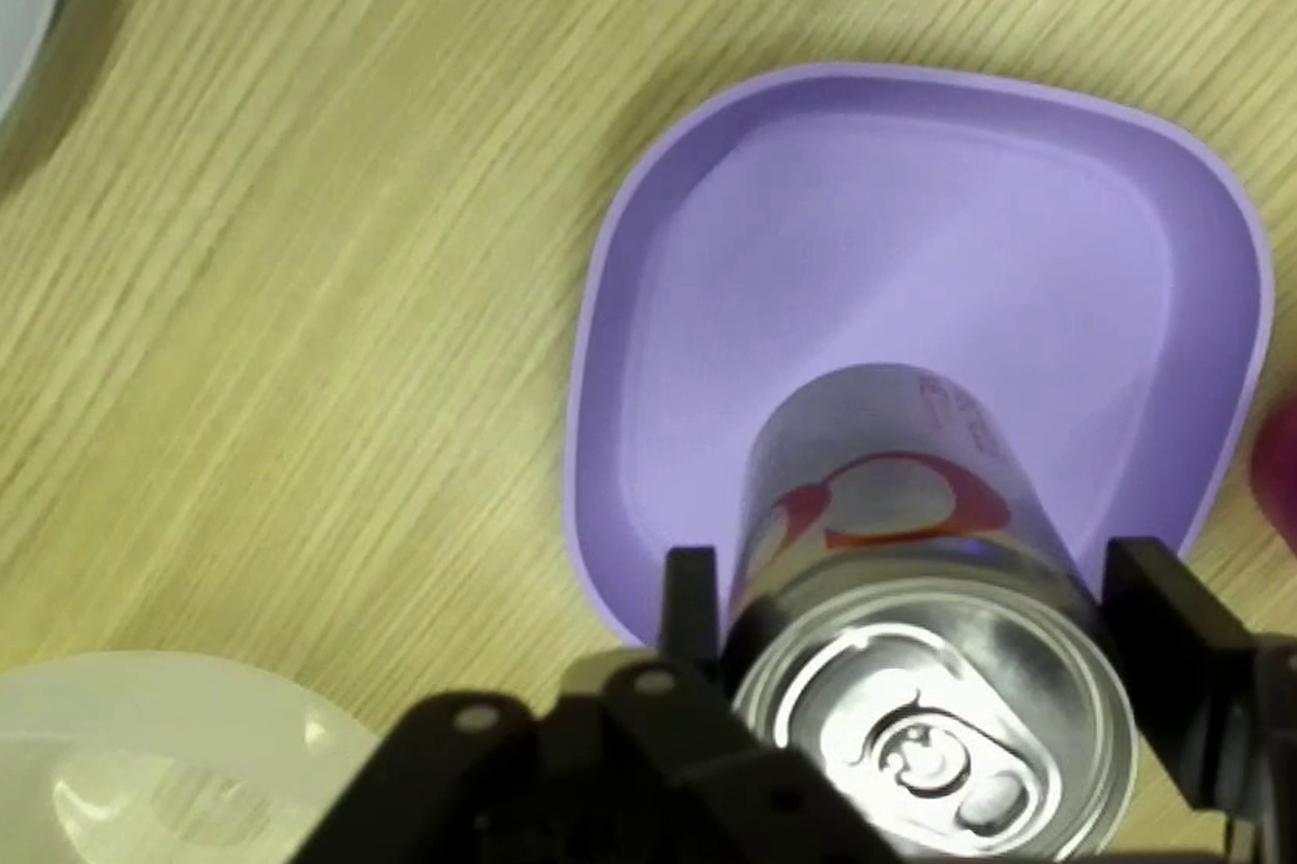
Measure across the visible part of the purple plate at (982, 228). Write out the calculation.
Physical size ≈ 18.0 cm
Edge pixels: (573, 373), (1271, 279)
Size in the image = √((1271 − 573)² + (373 − 279)²) = 704 px
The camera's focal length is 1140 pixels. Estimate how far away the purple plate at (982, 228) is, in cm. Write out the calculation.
Distance from the camera = focal length × physical size ÷ size in the image = 1140 × 18.0 ÷ 704 = 29.1 cm
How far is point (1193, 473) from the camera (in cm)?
31.7
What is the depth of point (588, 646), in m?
0.370
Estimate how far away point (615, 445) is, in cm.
33.2
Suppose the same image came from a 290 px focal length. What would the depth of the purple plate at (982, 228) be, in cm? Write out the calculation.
Distance from the camera = focal length × physical size ÷ size in the image = 290 × 18.0 ÷ 704 = 7.4 cm
